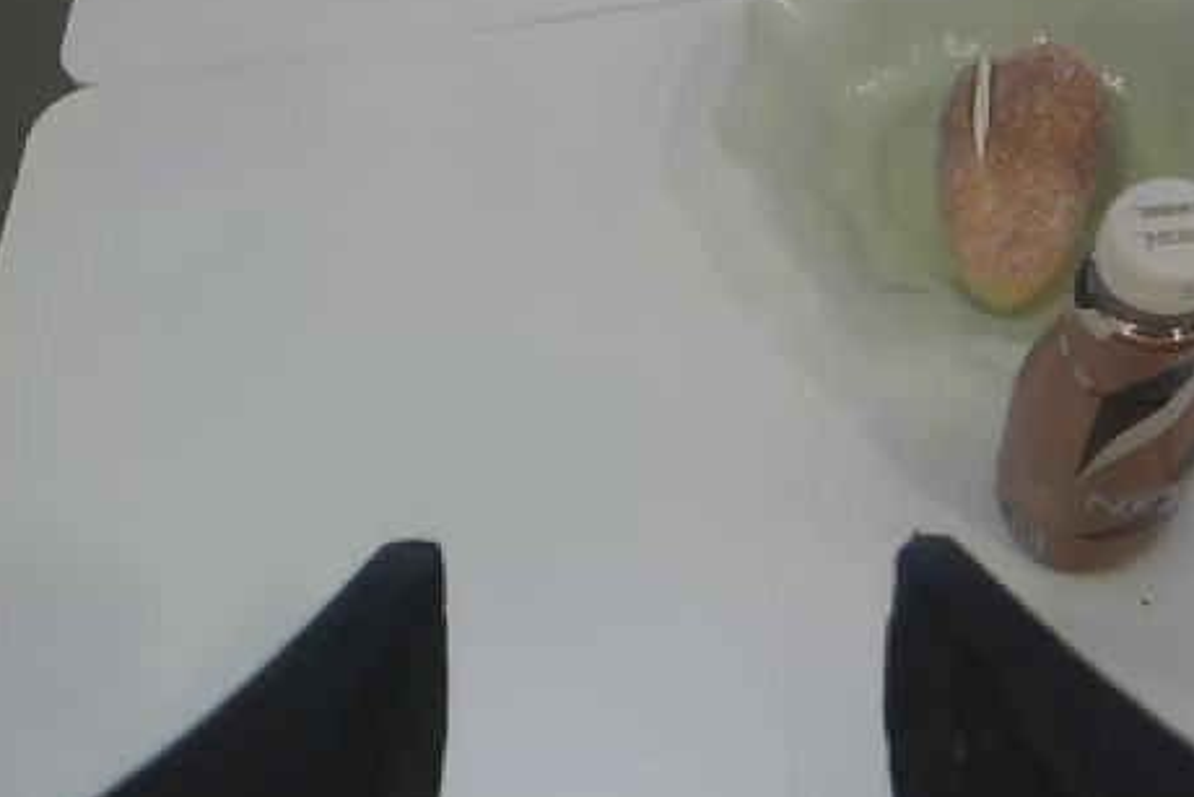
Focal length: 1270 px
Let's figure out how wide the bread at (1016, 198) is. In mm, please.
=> About 55 mm.
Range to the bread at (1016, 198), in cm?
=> I'd estimate 45.9 cm.
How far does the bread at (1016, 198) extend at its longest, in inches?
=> 3.9 in or so.
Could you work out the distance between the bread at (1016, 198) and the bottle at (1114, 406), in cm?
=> 12.5 cm or so.
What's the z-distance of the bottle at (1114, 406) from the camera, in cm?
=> I'd say 35.2 cm.
